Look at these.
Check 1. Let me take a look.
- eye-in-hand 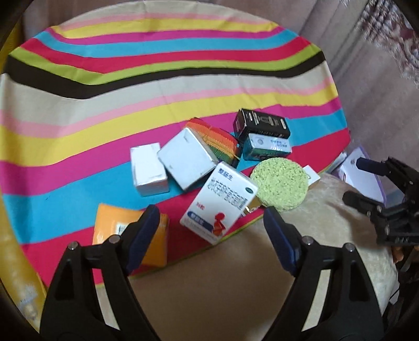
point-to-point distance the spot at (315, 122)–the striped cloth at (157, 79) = 397 millimetres
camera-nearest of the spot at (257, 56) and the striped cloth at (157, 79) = the striped cloth at (157, 79)
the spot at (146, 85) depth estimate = 268 millimetres
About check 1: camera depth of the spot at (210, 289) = 133 millimetres
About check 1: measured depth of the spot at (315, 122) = 353 millimetres
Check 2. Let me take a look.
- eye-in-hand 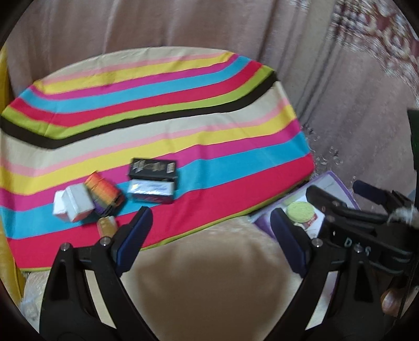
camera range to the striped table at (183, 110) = 460 millimetres
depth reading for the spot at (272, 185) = 327 millimetres
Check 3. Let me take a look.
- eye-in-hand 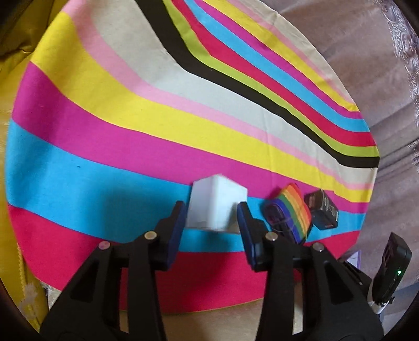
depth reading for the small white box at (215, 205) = 112 millimetres
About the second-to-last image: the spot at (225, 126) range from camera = 435 millimetres
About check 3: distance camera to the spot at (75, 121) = 104 millimetres
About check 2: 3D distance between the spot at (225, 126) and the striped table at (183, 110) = 139 millimetres
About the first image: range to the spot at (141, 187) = 145 millimetres
